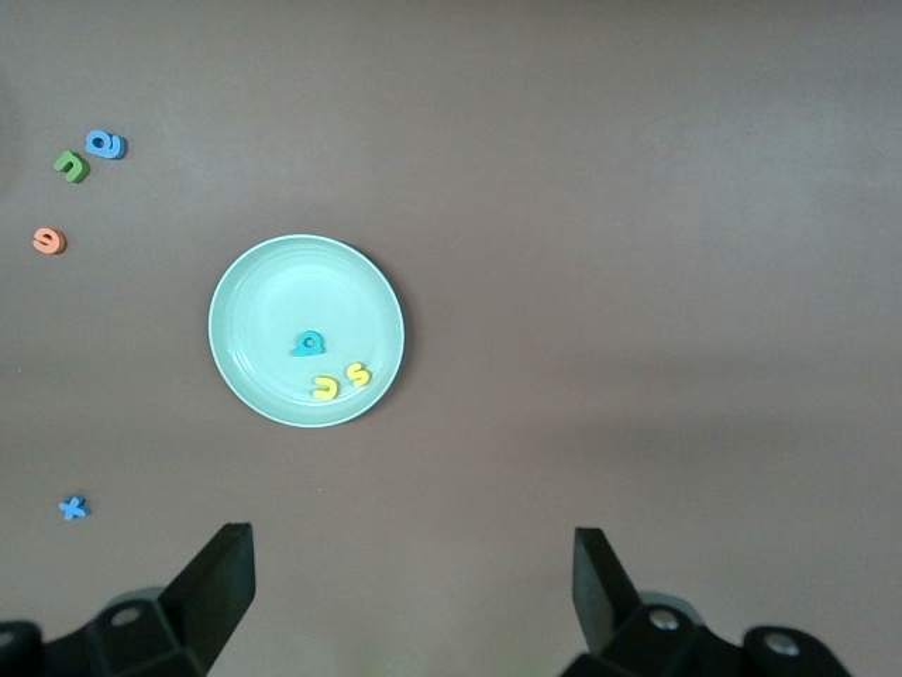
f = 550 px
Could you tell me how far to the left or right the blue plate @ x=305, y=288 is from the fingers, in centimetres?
14.0 left
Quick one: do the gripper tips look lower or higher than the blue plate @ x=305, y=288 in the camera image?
lower
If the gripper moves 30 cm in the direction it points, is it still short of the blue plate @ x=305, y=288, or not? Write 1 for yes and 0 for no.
1
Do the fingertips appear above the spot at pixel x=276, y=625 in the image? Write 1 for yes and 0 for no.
1
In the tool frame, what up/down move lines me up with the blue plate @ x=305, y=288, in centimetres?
6.7 up
